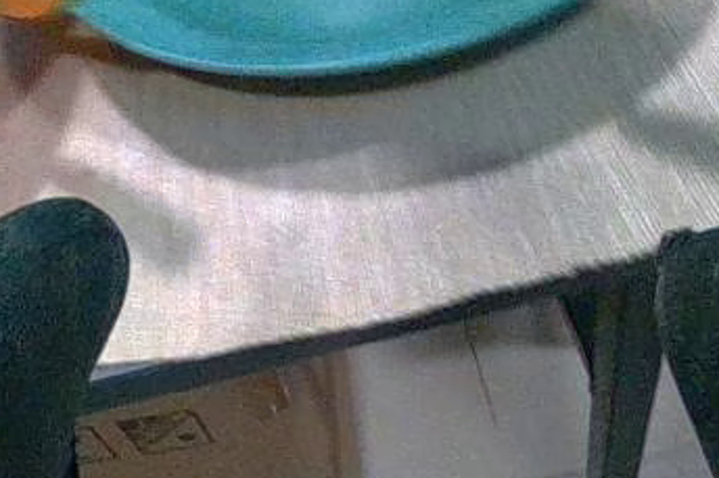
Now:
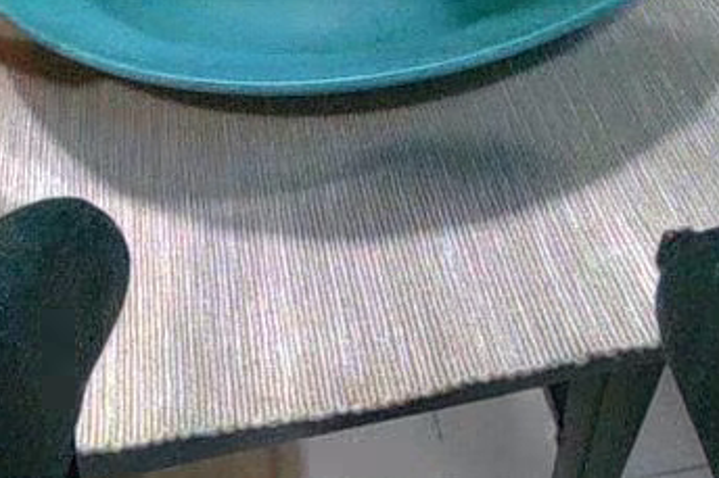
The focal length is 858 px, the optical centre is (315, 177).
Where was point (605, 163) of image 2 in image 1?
[591, 117]
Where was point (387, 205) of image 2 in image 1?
[412, 161]
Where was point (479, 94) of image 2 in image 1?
[486, 67]
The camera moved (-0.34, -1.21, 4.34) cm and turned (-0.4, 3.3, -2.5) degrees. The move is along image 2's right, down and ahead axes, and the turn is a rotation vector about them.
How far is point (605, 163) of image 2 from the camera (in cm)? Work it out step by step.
In image 1: (591, 117)
Lens distortion: small
Corrected for the turn = (591, 117) rotated by (0.4, -3.3, 2.5) degrees = (540, 123)
Parallax in x = 540 - 605 = -65 px
Pixels from centre = 540 - 315 = 225 px
Depth = (focal length * move right - pixels from centre * move ahead) / parallax = (858 * (-0.34) - 225 * 4.34) / (-65) = (-291.72 - 976.5) / (-65) = -1268.22 / (-65) = 19.5 cm
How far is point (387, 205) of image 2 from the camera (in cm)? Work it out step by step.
In image 1: (412, 161)
Lens distortion: small
Corrected for the turn = (412, 161) rotated by (0.4, -3.3, 2.5) degrees = (363, 158)
Parallax in y = 158 - 205 = -47 px
Pixels from centre = 158 - 177 = -19 px
Depth = (focal length * move down - pixels from centre * move ahead) / parallax = (858 * (-1.21) - (-19) * 4.34) / (-47) = (-1038.18 - (-82.46)) / (-47) = -955.72 / (-47) = 20.3 cm
